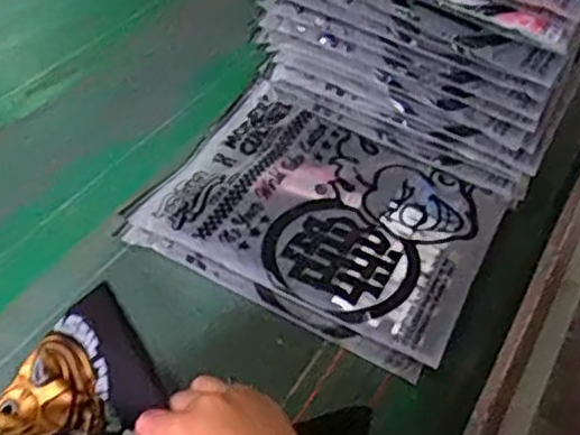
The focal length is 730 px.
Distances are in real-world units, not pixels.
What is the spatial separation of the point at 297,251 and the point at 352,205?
82 millimetres

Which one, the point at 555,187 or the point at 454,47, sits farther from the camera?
the point at 555,187

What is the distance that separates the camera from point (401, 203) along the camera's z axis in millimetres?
736

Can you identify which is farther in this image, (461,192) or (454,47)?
(461,192)

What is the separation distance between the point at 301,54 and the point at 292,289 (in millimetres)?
271

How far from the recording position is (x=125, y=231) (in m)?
0.699

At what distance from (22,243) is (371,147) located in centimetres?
37.0

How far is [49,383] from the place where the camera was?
0.533m

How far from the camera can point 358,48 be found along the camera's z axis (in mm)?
737

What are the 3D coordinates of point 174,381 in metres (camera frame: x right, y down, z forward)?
(-0.100, 0.142, 0.639)

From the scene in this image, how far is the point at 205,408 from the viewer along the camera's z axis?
0.459 meters

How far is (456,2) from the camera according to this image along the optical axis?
0.650 m

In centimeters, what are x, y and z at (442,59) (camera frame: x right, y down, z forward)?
(14.5, -15.0, 69.2)

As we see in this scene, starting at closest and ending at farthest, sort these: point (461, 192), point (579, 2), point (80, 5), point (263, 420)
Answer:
point (263, 420)
point (579, 2)
point (461, 192)
point (80, 5)

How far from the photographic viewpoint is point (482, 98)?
693mm

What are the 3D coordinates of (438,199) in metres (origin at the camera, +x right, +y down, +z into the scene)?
(0.151, -0.019, 0.743)

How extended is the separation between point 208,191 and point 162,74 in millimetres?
254

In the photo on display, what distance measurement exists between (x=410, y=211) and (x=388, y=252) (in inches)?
2.45

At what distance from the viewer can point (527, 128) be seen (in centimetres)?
69.1

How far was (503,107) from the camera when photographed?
0.687 m

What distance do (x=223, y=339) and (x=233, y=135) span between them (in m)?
0.232

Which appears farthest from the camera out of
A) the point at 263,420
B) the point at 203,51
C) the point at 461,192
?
the point at 203,51

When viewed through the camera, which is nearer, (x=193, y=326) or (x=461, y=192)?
(x=193, y=326)
